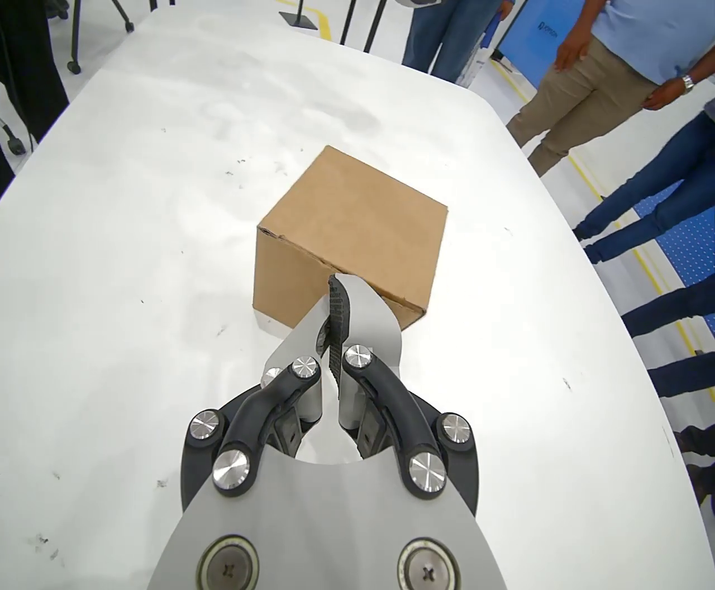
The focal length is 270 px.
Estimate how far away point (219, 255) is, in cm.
19.5
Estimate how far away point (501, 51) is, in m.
2.733
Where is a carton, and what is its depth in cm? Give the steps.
Location: (358, 223)
Opposite edges: (257, 225), (436, 263)
Size in pixels = sqrt((436 - 257)^2 + (263 - 225)^2) = 183 px
Actual size ≈ 9.4 cm
Depth = focal length * actual size / size in pixels = 270 * 9.4 / 183 = 13.9 cm
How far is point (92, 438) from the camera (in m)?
0.128
